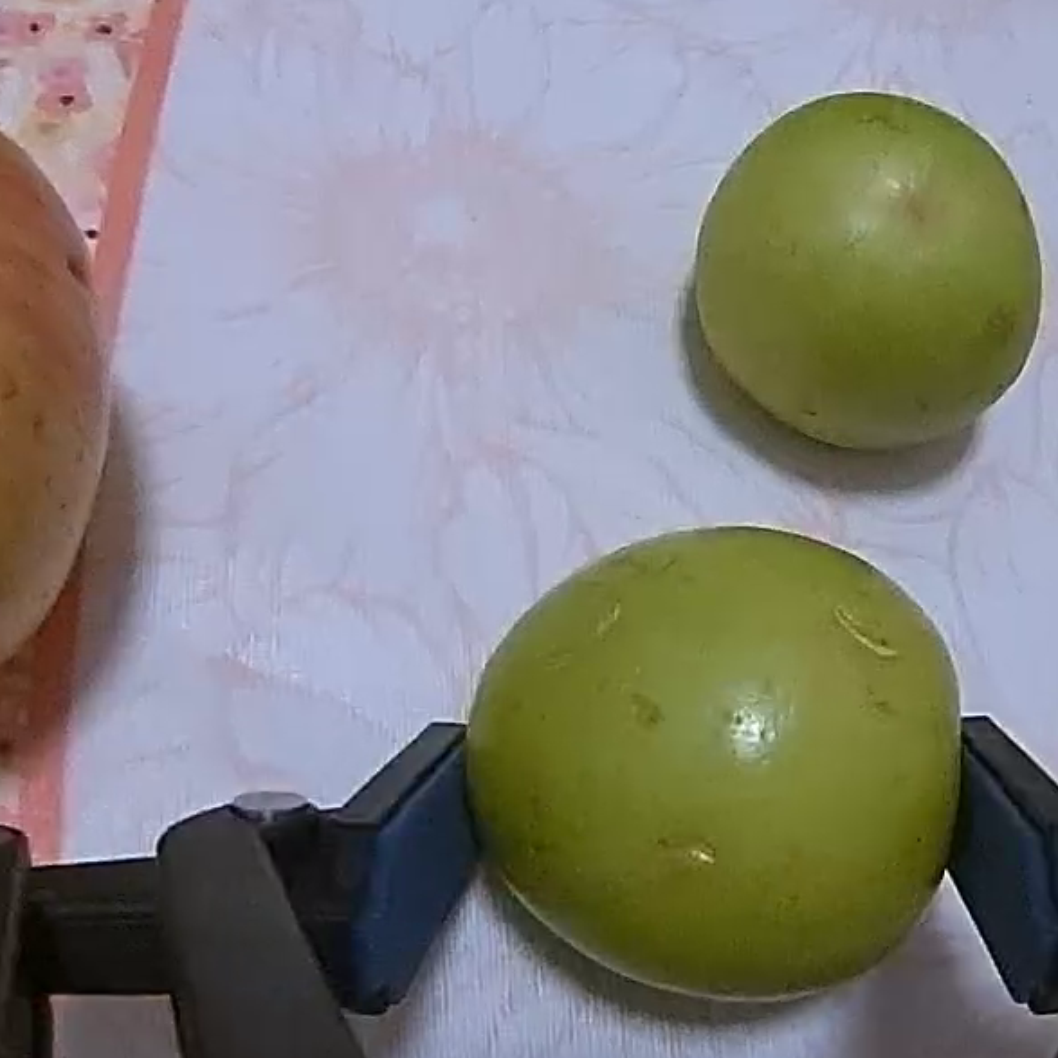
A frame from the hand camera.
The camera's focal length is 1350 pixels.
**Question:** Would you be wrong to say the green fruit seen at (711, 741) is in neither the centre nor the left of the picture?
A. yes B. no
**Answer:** B

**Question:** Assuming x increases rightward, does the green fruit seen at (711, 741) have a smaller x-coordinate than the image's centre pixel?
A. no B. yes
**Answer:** A

